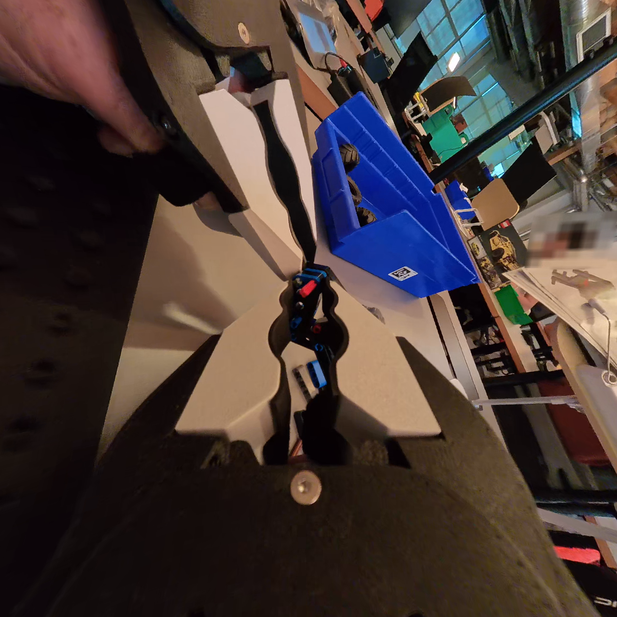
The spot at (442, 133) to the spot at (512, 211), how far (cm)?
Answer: approx. 146.0 cm
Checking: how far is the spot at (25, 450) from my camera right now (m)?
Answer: approx. 0.091 m
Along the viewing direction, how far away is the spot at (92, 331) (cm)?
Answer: approx. 11.8 cm
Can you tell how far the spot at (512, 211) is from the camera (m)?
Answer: approx. 1.669 m
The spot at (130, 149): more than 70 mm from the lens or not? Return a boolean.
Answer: true
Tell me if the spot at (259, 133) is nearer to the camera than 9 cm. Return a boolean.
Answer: false
